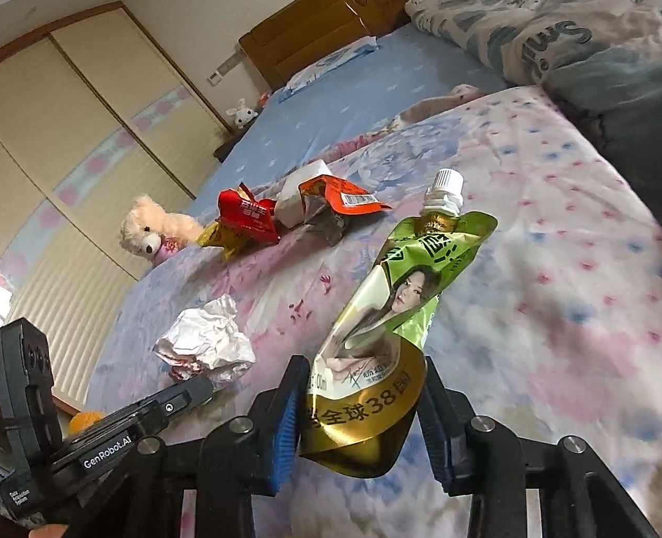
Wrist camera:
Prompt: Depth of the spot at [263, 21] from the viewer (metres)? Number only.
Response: 1.72

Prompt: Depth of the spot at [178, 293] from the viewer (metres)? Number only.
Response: 0.44

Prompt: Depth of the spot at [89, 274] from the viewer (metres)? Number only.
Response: 1.26

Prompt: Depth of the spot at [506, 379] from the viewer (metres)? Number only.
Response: 0.12

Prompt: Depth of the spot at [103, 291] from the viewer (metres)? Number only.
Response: 1.31

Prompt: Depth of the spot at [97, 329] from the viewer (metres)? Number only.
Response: 1.22

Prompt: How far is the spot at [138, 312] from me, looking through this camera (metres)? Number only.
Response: 0.53

